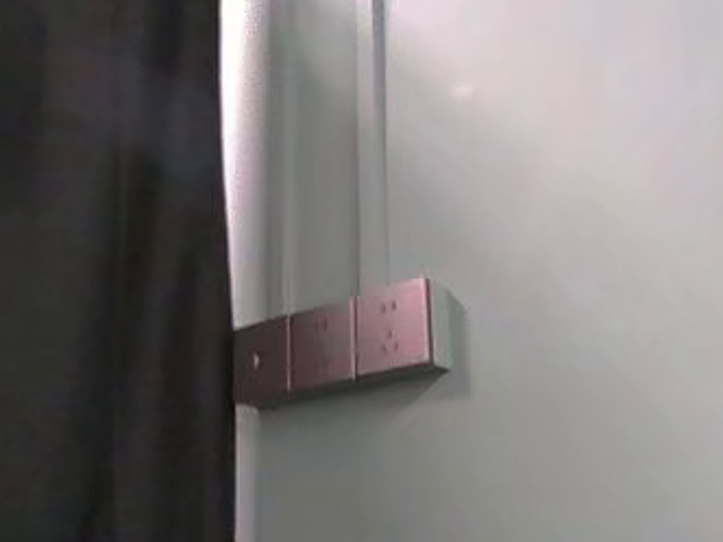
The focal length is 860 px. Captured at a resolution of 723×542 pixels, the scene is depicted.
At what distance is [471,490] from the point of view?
0.769 meters

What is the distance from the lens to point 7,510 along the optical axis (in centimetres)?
79.6

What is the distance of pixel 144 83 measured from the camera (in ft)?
3.441

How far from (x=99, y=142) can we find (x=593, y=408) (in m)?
0.615

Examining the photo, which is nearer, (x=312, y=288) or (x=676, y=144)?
(x=676, y=144)

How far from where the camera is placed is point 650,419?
2.268ft

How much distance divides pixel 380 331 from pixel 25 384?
1.170 feet

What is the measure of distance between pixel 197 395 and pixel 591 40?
0.538 metres

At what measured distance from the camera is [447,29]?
0.945 metres

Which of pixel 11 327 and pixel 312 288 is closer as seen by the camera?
pixel 11 327

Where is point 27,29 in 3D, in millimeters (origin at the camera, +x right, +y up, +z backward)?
(-375, 270, -973)

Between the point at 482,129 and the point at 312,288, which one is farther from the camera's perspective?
the point at 312,288

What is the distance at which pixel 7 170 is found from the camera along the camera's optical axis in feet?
2.956

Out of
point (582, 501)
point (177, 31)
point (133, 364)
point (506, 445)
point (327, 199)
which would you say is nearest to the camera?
point (582, 501)

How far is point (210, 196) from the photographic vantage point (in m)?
1.042

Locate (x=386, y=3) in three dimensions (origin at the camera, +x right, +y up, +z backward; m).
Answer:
(0.029, 0.309, -1.018)

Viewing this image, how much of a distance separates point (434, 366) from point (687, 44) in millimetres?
362

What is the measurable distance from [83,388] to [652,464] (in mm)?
555

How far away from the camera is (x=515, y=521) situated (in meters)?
0.736

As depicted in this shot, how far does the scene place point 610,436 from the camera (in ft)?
2.320

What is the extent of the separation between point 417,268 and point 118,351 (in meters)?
0.329

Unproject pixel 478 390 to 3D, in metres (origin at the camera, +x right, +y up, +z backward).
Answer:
(0.108, -0.112, -0.795)

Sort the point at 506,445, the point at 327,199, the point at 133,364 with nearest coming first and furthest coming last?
the point at 506,445
the point at 133,364
the point at 327,199
